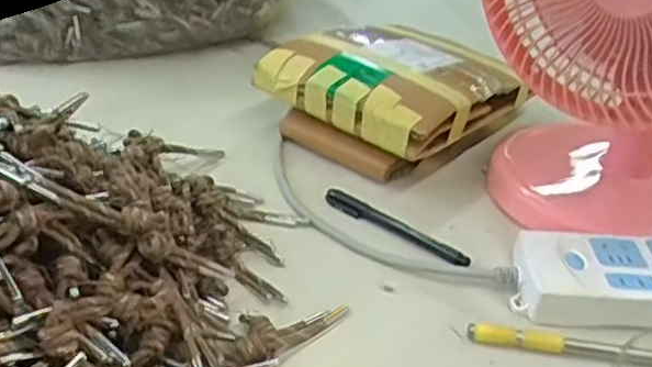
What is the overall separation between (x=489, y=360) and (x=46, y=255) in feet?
0.90

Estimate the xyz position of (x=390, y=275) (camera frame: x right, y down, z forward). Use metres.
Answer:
(0.046, 0.066, 0.517)

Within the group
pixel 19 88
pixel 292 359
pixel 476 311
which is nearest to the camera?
pixel 292 359

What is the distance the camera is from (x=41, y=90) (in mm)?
777

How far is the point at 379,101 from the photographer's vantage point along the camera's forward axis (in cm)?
60.5

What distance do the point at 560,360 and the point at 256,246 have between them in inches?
8.85

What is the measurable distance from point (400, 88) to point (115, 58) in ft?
1.20

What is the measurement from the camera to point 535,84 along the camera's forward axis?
0.55 metres

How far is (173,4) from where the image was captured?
2.594 feet

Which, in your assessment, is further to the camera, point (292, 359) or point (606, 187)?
point (606, 187)

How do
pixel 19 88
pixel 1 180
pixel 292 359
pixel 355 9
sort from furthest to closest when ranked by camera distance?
pixel 355 9, pixel 19 88, pixel 292 359, pixel 1 180

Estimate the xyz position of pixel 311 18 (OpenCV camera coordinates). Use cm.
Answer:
(-2.1, -23.6, 103.0)

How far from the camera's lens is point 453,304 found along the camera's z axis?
0.49 meters

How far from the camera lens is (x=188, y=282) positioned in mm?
456

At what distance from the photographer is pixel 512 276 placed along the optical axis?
0.51m

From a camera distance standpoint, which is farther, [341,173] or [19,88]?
[19,88]

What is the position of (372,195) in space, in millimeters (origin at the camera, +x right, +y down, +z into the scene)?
(39, 10, 606)

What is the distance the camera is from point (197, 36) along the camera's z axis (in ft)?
2.69

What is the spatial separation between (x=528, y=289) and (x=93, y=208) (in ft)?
0.95

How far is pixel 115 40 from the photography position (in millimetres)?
789

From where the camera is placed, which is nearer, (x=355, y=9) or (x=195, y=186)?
(x=195, y=186)

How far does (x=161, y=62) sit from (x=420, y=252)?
0.44 meters

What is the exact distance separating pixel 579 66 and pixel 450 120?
0.11 meters
